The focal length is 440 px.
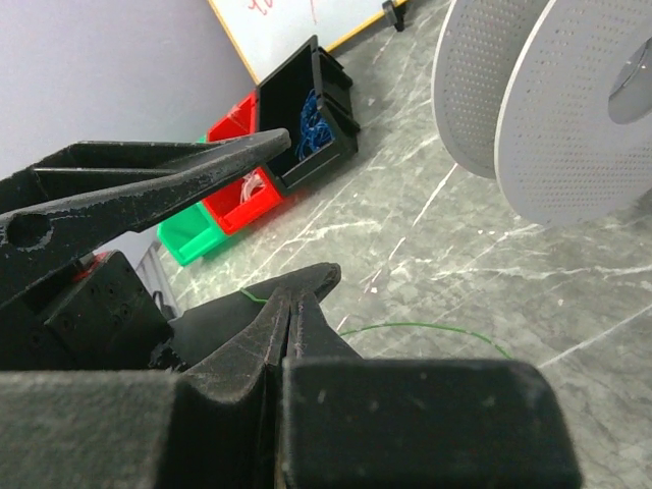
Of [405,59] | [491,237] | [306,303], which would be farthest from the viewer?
[405,59]

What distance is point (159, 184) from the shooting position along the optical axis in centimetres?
12.0

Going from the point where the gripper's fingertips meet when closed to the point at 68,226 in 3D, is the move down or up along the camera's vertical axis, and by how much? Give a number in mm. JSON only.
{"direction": "up", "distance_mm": 22}

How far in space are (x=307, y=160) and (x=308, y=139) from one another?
0.248 feet

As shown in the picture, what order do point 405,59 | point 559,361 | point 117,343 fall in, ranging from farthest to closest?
point 405,59
point 559,361
point 117,343

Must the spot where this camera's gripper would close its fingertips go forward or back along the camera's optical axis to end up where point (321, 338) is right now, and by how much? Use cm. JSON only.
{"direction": "back", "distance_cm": 5.2}

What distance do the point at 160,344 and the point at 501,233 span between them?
0.307m

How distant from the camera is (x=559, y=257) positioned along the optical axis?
345mm

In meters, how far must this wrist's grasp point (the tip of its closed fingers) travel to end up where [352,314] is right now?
0.326

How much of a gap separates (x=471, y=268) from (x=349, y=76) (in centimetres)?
34.6

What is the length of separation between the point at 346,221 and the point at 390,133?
11.7 centimetres

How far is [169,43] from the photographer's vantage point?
735mm

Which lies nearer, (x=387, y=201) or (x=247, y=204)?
(x=387, y=201)

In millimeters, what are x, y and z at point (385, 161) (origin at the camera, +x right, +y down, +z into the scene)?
(69, -97, 517)

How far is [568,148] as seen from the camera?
0.837 ft

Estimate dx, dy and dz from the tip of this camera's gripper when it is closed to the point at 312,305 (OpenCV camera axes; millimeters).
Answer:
(6, -1, -25)

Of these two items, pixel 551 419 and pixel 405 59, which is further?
pixel 405 59

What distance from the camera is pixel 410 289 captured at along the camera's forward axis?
16.94 inches

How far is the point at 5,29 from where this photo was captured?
0.624 metres

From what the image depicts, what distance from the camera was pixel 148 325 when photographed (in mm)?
176

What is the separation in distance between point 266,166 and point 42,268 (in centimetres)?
47.5

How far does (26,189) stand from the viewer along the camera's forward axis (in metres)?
0.135

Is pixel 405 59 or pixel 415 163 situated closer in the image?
pixel 415 163

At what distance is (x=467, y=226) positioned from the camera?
1.351ft

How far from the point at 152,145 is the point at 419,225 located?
337 mm

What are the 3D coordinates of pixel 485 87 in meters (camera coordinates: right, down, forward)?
(0.100, -0.099, 0.278)

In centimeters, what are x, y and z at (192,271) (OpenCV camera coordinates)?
(-22.8, 4.6, 74.5)
